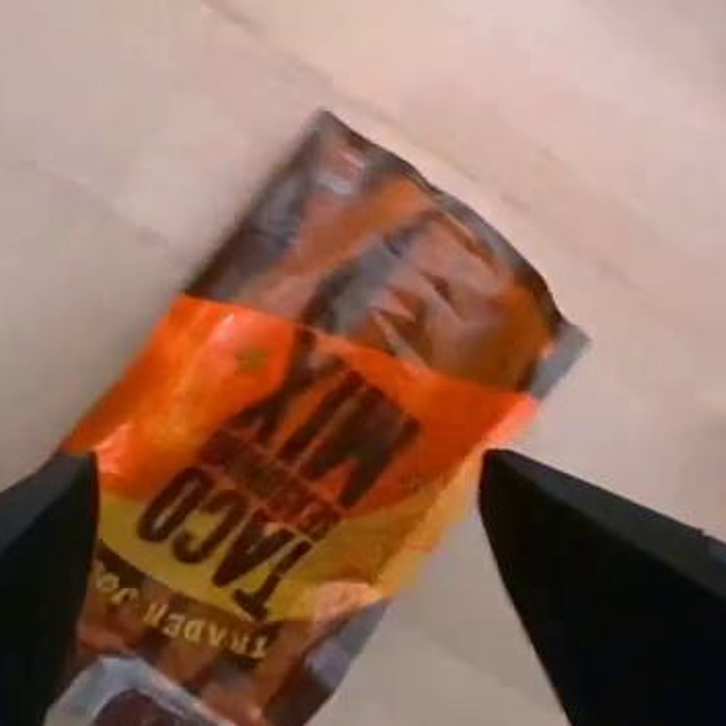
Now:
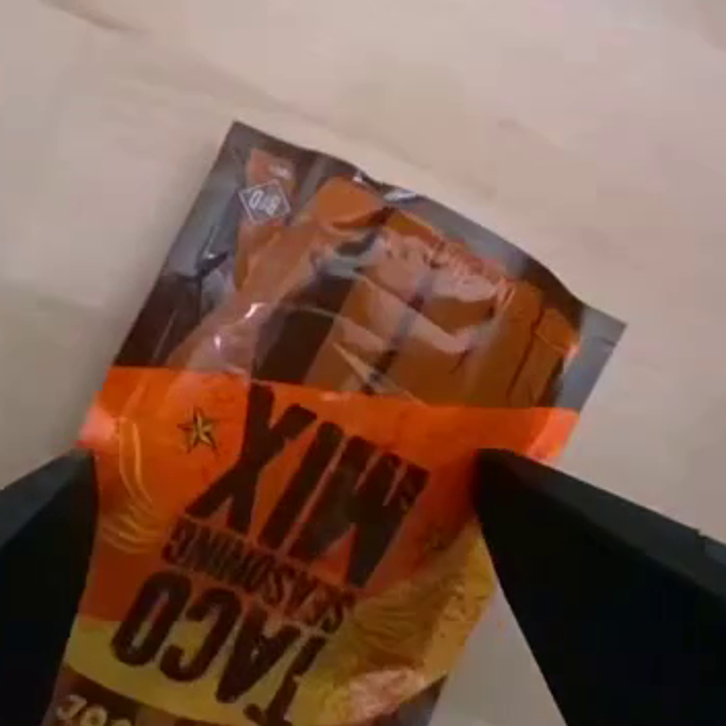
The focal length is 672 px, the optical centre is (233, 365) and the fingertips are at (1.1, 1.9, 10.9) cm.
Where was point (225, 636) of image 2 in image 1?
[230, 530]
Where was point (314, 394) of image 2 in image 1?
[348, 346]
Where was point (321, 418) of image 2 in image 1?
[349, 366]
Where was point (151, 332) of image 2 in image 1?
[225, 272]
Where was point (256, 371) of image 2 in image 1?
[304, 319]
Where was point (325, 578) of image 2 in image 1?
[323, 496]
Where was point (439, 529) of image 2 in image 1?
[418, 474]
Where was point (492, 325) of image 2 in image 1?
[493, 318]
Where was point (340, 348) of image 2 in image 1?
[377, 313]
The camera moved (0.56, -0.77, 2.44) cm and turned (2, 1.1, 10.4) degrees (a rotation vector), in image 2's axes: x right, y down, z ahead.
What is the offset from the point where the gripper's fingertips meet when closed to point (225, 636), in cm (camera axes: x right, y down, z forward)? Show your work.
Match in image 1: (230, 530)
Lens distortion: small
Without the rotation = (230, 530) rotated by (-2, -1.1, -10.4) degrees = (249, 554)
Parallax in y = 554 - 636 = -82 px
Pixels from centre = 554 - 365 = 189 px
Depth = (focal length * move down - pixels from centre * move ahead) / parallax = (672 * (-0.77) - 189 * 2.44) / (-82) = (-517.44 - 461.16) / (-82) = -978.6 / (-82) = 11.9 cm
Right of the camera = (x - centre x) * depth / focal length = (225 - 233) * 11.9 / 672 = -0.1 cm
Down from the camera = (y - centre y) * depth / focal length = (636 - 365) * 11.9 / 672 = 4.8 cm
Offset = (right, down, depth) - fingertips = (-0.1, 4.8, 11.9) - (1.1, 1.9, 10.9) = (-1.2, 2.9, 1.0) cm
Between the fingers? no
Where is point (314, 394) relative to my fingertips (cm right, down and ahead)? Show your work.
Match in image 1: (348, 346)
Lens distortion: small
Without the rotation = (348, 346) rotated by (-2, -1.1, -10.4) degrees = (332, 350)
Parallax in y = 350 - 394 = -44 px
Pixels from centre = 350 - 365 = -15 px
Depth = (focal length * move down - pixels from centre * move ahead) / parallax = (672 * (-0.77) - (-15) * 2.44) / (-44) = (-517.44 - (-36.6)) / (-44) = -480.84 / (-44) = 10.9 cm
Right of the camera = (x - centre x) * depth / focal length = (314 - 233) * 10.9 / 672 = 1.3 cm
Down from the camera = (y - centre y) * depth / focal length = (394 - 365) * 10.9 / 672 = 0.5 cm
Offset = (right, down, depth) - fingertips = (1.3, 0.5, 10.9) - (1.1, 1.9, 10.9) = (0.2, -1.4, 0.0) cm
Between the fingers? maybe
